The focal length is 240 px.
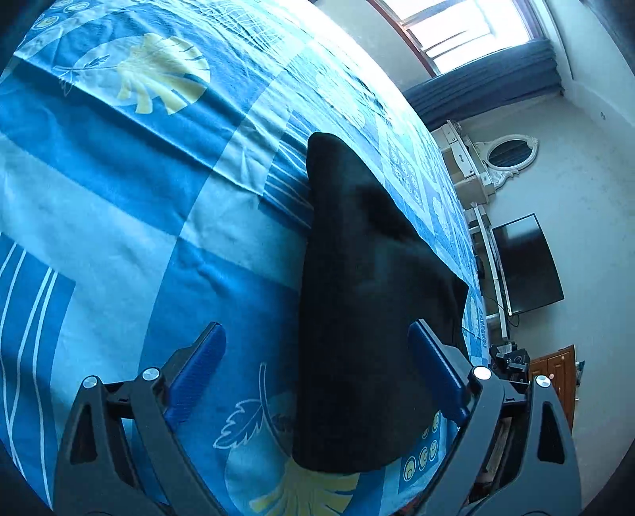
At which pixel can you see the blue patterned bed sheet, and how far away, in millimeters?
[118,206], 93 millimeters

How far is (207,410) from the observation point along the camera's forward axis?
0.310 ft

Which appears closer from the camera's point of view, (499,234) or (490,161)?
(499,234)

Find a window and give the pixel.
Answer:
(468, 28)

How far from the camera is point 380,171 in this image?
1.182 feet

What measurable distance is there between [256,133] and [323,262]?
0.412 feet

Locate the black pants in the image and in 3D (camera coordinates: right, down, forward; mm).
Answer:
[357,301], at (23, 26, 138)

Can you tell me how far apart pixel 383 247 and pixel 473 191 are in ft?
8.318

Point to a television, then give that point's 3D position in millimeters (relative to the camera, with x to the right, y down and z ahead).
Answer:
(523, 261), at (1728, 45, 1506)

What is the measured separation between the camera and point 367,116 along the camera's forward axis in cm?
42.9

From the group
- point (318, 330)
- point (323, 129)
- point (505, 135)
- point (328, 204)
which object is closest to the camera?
point (318, 330)

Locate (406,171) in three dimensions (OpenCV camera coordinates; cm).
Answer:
(20.3, -19.1, 50.3)

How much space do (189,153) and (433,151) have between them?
126.7 centimetres

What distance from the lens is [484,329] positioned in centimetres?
81.0

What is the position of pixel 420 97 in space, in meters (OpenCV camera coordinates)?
(1.246, -1.920, 2.317)

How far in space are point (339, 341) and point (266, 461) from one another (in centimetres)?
8.8

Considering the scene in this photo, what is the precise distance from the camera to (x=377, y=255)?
0.172 m

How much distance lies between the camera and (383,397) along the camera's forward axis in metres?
0.121

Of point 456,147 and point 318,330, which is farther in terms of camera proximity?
point 456,147

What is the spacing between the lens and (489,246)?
66.50 inches

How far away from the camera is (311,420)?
114 millimetres
